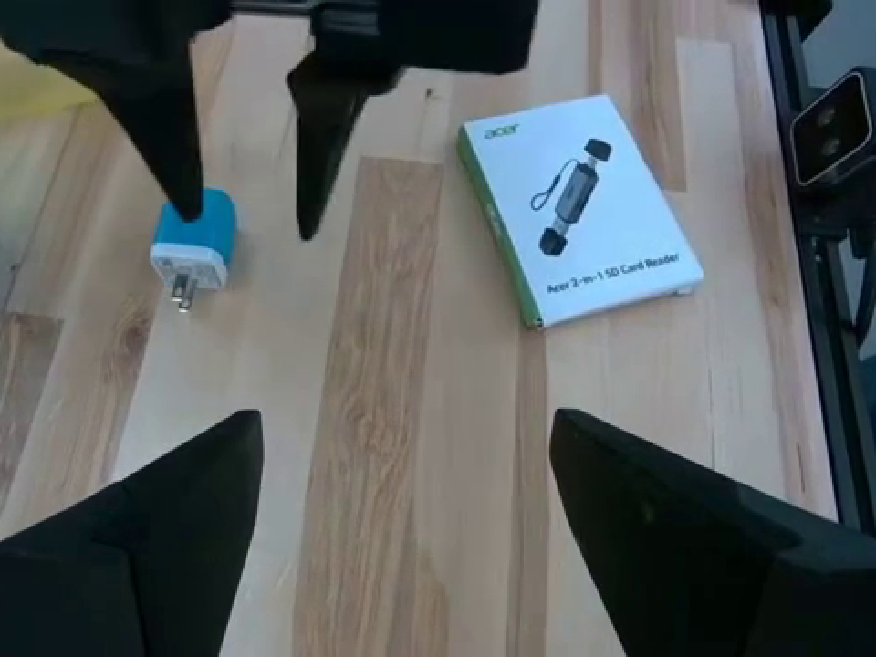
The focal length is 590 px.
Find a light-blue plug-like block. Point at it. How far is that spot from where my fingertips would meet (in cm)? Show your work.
Where the fingertips would meet: at (413, 437), depth ≈ 11.0 cm
Light-blue plug-like block: at (194, 245), depth ≈ 27.1 cm
Forward = object depth - fingertip depth = 27.1 - 11.0 = 16.1 cm
Right of the fingertips ≈ -8.5 cm
Down from the fingertips ≈ -6.0 cm
Distance = sqrt(forward^2 + right^2 + down^2) = sqrt(16.1^2 + (-8.5)^2 + (-6.0)^2) = 19.2 cm
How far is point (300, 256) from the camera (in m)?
0.30
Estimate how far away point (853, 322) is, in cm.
29.4
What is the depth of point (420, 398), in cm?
27.9
